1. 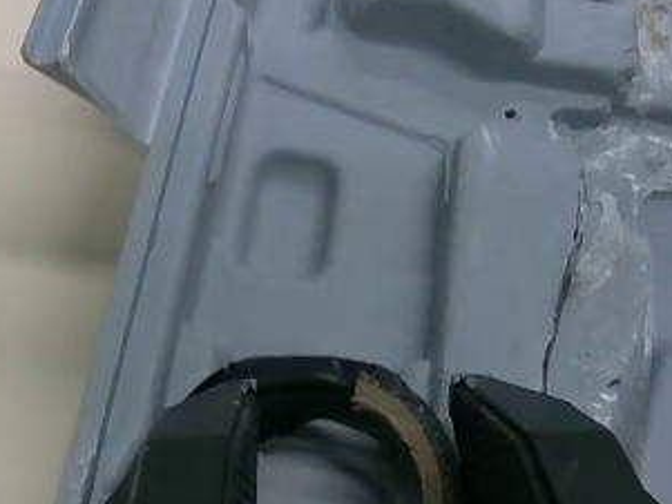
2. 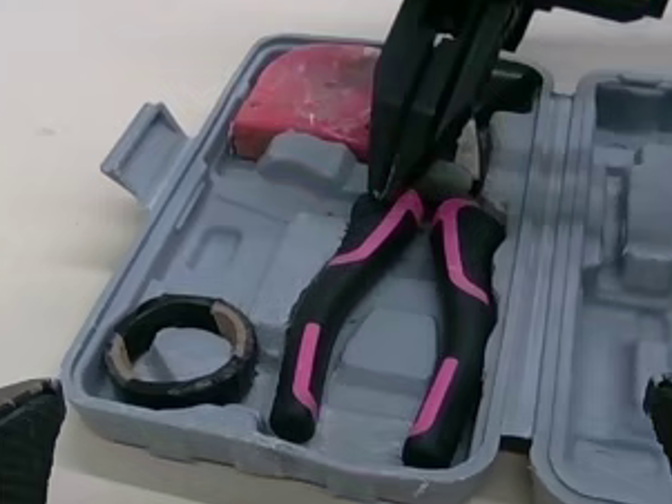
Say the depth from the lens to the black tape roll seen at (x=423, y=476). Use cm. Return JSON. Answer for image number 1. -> {"value_cm": 10.2}
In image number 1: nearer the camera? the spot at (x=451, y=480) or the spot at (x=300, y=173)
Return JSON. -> {"value": "spot at (x=451, y=480)"}
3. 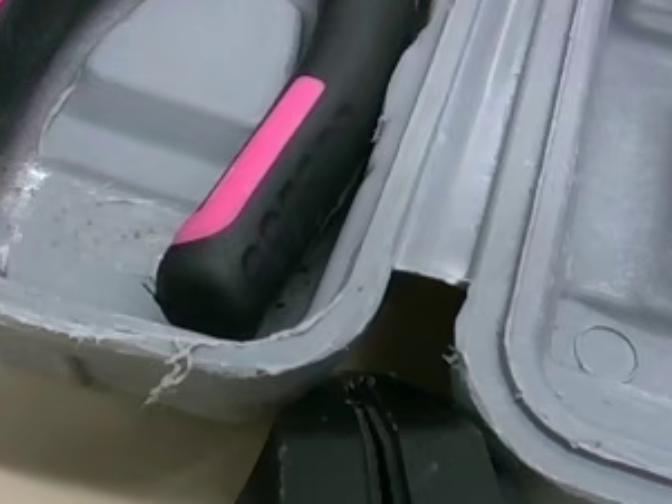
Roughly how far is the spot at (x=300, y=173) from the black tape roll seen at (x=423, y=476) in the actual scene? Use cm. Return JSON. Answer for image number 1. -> {"value_cm": 5.6}
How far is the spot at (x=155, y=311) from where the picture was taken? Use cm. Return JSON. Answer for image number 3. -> {"value_cm": 10.0}
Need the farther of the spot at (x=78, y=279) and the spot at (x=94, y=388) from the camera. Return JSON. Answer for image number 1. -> {"value": "spot at (x=78, y=279)"}
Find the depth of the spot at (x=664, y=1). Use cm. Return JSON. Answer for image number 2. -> {"value_cm": 25.8}
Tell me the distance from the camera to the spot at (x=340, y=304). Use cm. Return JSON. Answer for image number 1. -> {"value_cm": 12.8}
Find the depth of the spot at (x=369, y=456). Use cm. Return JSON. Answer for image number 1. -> {"value_cm": 11.3}
